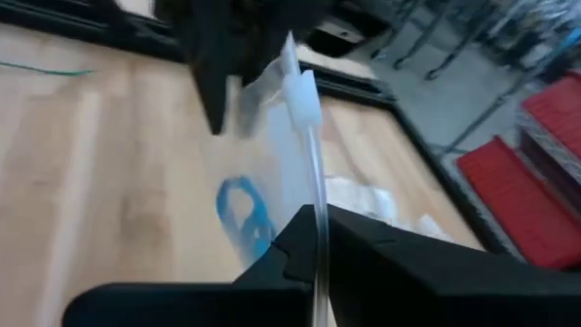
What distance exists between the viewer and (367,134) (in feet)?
1.842

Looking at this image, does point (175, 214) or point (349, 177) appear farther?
point (349, 177)

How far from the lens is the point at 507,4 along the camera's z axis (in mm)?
3172

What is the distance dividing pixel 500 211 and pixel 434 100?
85.96 inches

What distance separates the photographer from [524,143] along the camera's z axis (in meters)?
1.297

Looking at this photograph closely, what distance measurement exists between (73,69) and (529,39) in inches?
160.44

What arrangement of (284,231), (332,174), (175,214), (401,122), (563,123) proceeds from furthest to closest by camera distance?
(563,123) > (401,122) > (332,174) > (175,214) > (284,231)

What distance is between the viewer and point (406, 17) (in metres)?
3.037

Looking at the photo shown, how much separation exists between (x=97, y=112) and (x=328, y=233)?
334 mm

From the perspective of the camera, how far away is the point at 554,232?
3.681 ft

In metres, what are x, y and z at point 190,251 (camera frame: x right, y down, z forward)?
(-0.088, 0.077, 0.276)

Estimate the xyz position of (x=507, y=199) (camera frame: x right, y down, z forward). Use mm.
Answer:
(847, 141, 1244)

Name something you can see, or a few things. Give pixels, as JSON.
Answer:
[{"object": "bands", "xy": [244, 217]}, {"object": "zip bag", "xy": [297, 131]}]

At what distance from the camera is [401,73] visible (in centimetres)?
327.8

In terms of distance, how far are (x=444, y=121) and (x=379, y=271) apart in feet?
10.400

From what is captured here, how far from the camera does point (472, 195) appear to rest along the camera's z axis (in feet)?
4.373

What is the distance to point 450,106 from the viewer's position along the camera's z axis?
324.0cm

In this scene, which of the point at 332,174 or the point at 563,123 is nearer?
the point at 332,174
